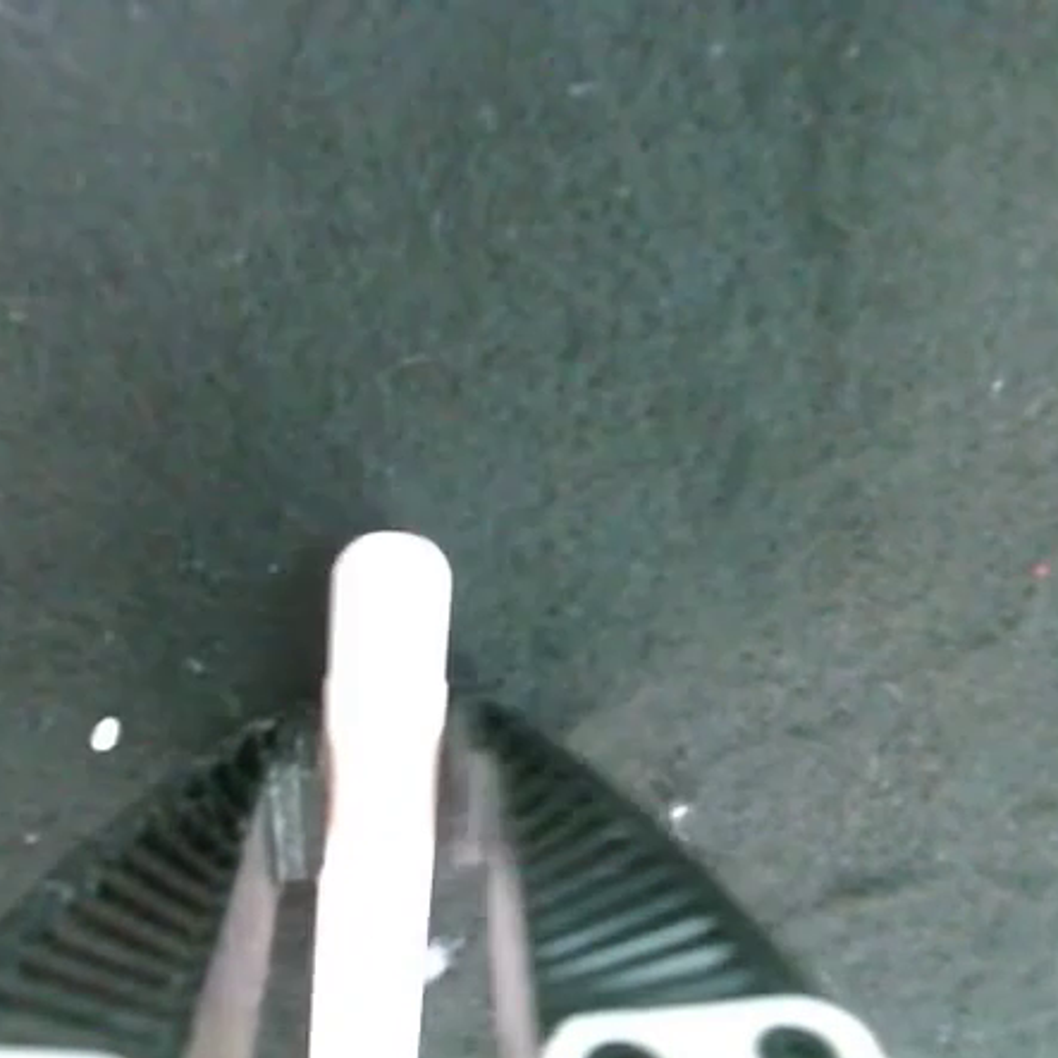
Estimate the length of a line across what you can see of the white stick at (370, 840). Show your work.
Real size ≈ 1.2 cm
Endpoints: (325, 838), (433, 843)
Size in pixels = √((433 − 325)² + (843 − 838)²) = 108 px
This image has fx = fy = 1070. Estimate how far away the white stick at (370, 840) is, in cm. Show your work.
Distance from the camera = focal length × real size ÷ size in pixels = 1070 × 1.2 ÷ 108 = 11.9 cm
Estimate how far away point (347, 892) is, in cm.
12.5
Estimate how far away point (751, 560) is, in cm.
12.3
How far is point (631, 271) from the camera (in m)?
0.111
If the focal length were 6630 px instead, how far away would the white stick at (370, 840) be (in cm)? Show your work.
Distance from the camera = focal length × real size ÷ size in pixels = 6630 × 1.2 ÷ 108 = 73.7 cm
